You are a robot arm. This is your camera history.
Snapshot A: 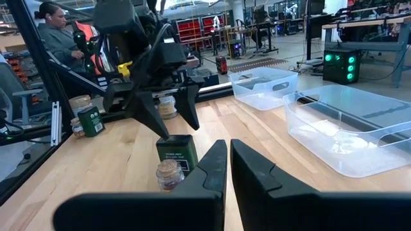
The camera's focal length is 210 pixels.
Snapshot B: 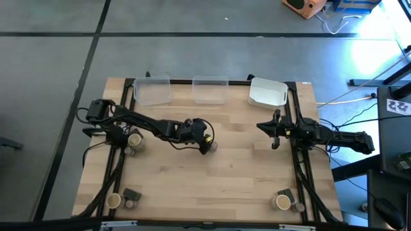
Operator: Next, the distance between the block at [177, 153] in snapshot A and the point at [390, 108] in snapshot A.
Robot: 357 mm
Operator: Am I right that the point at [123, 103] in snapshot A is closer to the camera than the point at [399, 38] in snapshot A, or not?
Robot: yes
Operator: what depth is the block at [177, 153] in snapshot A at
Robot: 326 mm
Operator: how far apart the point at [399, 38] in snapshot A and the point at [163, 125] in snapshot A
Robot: 3357 mm
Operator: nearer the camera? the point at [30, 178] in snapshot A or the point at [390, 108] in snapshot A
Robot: the point at [390, 108] in snapshot A
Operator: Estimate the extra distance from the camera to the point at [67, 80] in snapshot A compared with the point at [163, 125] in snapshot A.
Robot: 393 mm
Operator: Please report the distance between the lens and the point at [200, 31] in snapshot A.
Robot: 4475 mm
